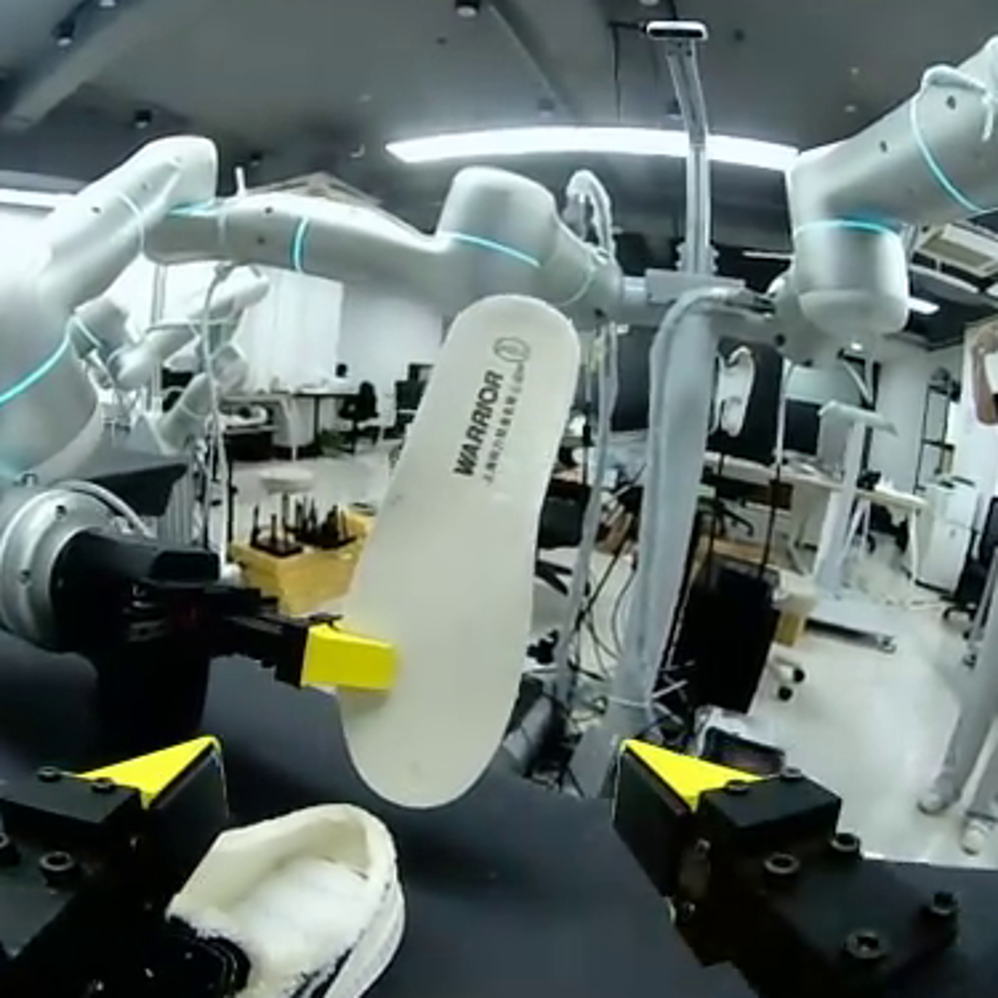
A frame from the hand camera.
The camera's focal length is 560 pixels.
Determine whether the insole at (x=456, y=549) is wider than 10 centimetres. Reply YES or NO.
NO.

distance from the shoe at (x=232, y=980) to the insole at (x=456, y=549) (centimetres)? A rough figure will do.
19

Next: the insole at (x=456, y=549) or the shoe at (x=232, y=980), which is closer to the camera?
shoe

